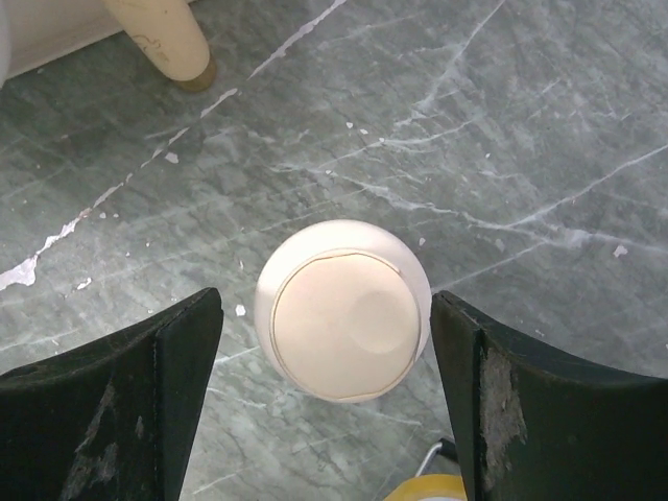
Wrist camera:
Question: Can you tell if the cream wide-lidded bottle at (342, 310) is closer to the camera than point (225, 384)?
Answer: yes

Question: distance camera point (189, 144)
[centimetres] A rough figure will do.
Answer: roughly 28 centimetres

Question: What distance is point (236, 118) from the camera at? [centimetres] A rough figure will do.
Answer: roughly 28 centimetres

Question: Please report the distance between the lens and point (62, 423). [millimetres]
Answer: roughly 65 millimetres

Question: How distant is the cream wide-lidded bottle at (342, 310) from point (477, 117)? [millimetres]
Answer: roughly 215 millimetres

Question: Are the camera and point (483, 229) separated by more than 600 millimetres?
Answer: no

